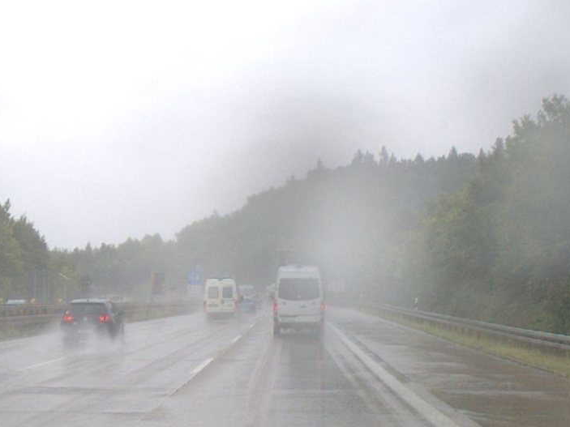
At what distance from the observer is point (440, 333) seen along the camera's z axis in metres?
50.0

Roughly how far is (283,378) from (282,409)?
1.09 meters

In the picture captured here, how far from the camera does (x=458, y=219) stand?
78.2 metres

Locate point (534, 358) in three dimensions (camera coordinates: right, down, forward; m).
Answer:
(6.03, 3.34, 31.38)

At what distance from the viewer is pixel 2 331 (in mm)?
47153

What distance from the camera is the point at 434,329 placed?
53.8 meters

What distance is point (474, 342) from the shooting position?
41.2 meters

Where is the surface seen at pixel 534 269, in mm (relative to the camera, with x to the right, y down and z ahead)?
(10562, 2258, 55107)

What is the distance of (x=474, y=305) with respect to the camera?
231ft

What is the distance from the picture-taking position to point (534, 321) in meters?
47.3

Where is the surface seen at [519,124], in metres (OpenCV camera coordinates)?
(13.07, -4.72, 73.10)

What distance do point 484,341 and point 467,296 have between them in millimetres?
36351

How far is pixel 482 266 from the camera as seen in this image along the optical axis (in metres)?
71.5

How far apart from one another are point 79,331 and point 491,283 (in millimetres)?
34434

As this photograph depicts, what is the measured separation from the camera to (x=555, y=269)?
169 ft
